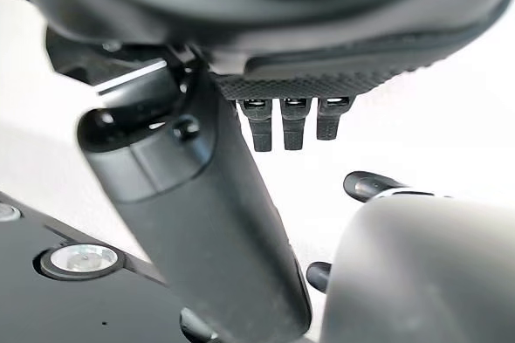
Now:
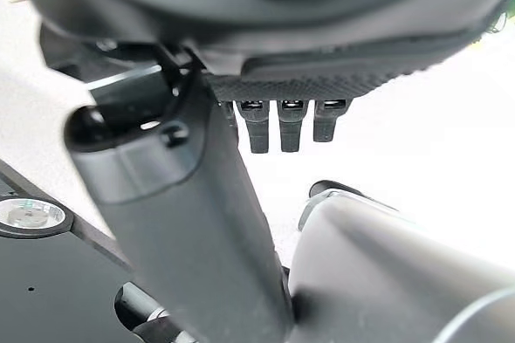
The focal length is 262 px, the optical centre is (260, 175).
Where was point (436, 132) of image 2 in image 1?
[450, 100]
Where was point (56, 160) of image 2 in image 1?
[100, 204]
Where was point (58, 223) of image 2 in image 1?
[112, 263]
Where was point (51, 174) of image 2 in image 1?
[98, 218]
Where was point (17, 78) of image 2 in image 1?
[54, 139]
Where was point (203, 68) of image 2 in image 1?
on the gripper
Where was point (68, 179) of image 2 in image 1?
[114, 219]
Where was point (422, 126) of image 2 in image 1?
[436, 98]
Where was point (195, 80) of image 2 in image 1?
on the gripper
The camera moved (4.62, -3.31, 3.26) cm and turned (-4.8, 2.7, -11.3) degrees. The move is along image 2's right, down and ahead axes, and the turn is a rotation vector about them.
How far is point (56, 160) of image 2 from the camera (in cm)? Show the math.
Match in image 1: (100, 204)
Lens distortion: small
Corrected for the turn = (100, 204) rotated by (4.8, -2.7, 11.3) degrees = (82, 149)
Disparity in x = 82 - 56 = 26 px
Pixels from centre = 82 - 260 = -178 px
Depth = (focal length × move right - pixels from centre × move ahead) / disparity = (262 × 4.62 - (-178) × 3.26) / 26 = (1210.44 - (-580.28)) / 26 = 1790.72 / 26 = 68.9 cm
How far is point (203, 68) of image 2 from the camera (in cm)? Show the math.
Match in image 1: it moves with the camera, so can't triangulate
Estimated depth ≈ 6.7 cm
